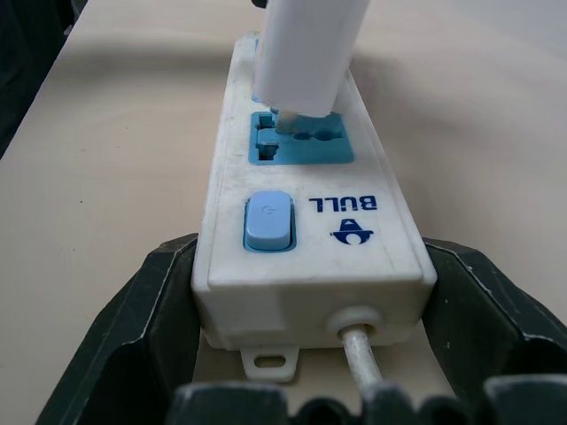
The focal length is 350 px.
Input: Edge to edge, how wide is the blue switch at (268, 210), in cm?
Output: about 1.1 cm
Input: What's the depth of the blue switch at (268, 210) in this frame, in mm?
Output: about 83 mm
